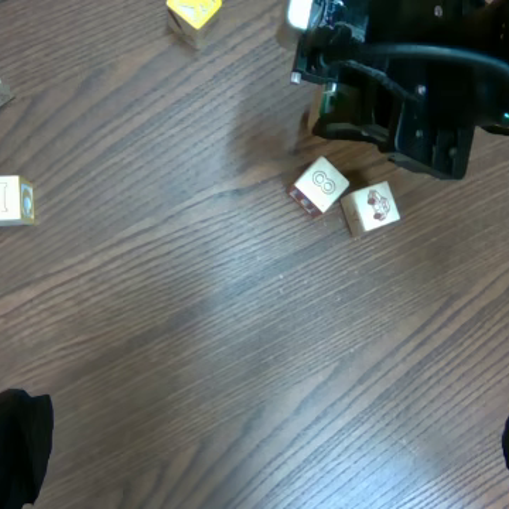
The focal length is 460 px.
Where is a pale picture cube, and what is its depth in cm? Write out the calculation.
Pixel: (2, 197)
Opposite edges: (2, 176), (2, 225)
Size in pixels = 225 - 176 = 49 px
Actual size ≈ 3.3 cm
Distance from the camera = focal length · actual size / size in pixels = 460 · 3.3 / 49 = 31.0 cm
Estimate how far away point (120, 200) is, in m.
0.341
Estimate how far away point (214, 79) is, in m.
0.356
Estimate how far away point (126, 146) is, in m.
0.344
